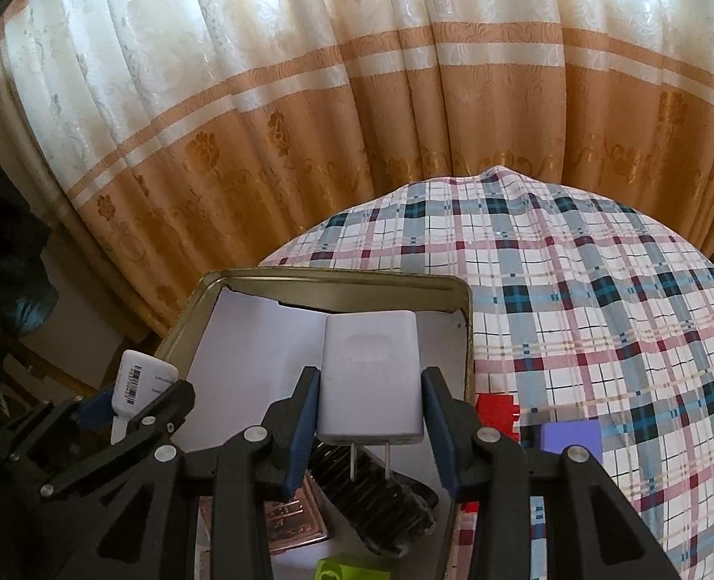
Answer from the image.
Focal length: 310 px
Input: At what distance from the camera does the plaid tablecloth at (591, 300) appear? No need to be exact.
Output: Maybe 7 inches.
Input: Distance to the spot at (442, 82) exceeds distance to the red block at (496, 409) by how much? No need to be exact.
Output: That's about 9 inches.
Input: Which object has the greater depth, the copper-coloured bar at (290, 517) or the black brush at (376, 502)?
Output: My answer is the copper-coloured bar.
Input: Depth reading at the spot at (216, 229)? No need to be exact.
Output: Looks like 24 inches.
